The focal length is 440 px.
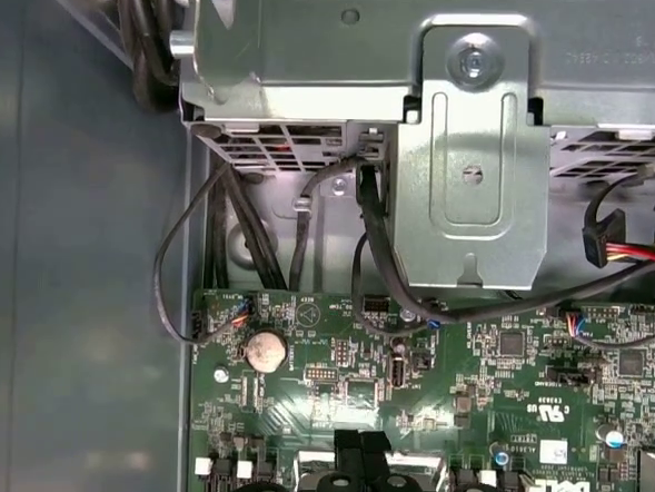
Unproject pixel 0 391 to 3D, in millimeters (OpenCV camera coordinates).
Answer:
(-78, 35, 102)

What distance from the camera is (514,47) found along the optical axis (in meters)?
0.14

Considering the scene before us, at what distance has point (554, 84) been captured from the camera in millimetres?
142

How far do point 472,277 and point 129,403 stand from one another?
136 millimetres

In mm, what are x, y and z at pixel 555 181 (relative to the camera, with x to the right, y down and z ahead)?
(118, -33, 230)

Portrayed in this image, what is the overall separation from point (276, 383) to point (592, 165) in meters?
0.18

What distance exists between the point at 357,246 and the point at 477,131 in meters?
0.10

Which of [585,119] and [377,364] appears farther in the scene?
[377,364]

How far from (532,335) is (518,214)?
10.4 centimetres

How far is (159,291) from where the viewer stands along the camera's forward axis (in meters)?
0.19

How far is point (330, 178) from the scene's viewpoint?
236mm

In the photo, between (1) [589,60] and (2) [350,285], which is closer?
(1) [589,60]

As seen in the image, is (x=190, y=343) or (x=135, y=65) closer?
(x=135, y=65)

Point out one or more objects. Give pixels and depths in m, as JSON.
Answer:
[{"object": "grey metal drive cage", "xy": [470, 175], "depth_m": 0.141}, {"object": "coin battery", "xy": [265, 351], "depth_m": 0.218}]

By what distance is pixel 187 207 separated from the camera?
8.69 inches

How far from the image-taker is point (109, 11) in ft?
0.46

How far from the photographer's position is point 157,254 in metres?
0.19

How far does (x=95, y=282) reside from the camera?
0.467 feet
